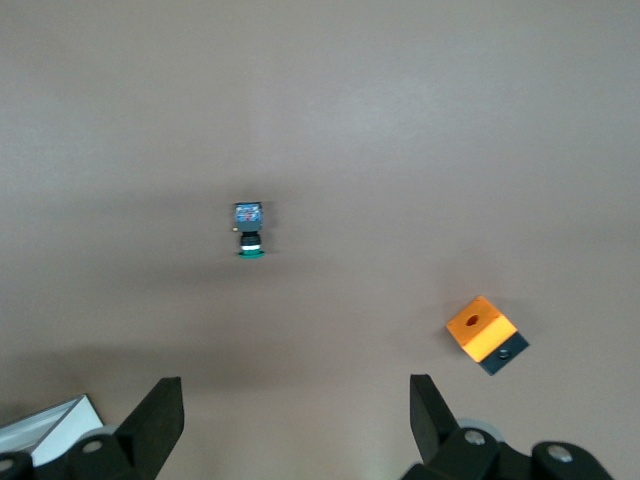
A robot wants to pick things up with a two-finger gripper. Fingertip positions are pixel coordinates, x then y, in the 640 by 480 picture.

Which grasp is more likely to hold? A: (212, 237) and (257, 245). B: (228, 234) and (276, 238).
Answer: B

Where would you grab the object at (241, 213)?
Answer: [[231, 229], [270, 228]]

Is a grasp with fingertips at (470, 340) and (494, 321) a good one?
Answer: No

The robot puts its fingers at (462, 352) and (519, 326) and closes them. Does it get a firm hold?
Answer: Yes

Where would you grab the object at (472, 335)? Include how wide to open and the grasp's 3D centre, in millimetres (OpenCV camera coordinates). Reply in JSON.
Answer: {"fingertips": [[460, 350], [515, 322]], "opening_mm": 89, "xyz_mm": [241, 139, 562]}

